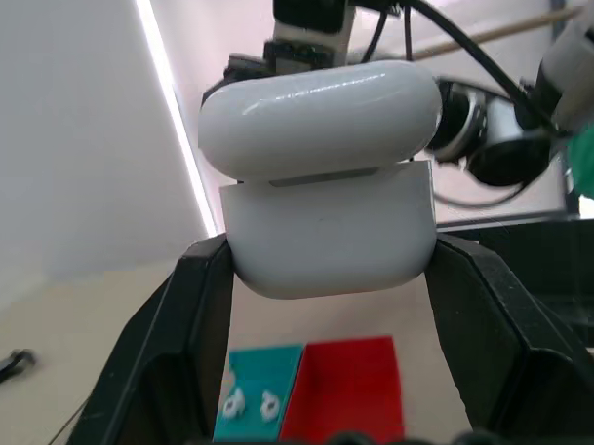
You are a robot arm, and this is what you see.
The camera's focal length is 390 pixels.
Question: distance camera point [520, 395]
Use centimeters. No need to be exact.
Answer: 6 centimeters.

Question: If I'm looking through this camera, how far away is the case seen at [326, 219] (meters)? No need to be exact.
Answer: 0.09 meters.

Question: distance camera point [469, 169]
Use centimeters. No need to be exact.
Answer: 35 centimeters.

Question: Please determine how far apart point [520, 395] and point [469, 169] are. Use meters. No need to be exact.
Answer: 0.32 meters.

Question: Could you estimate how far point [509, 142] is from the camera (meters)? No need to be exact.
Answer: 0.31 meters.

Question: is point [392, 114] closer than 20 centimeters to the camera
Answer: Yes.

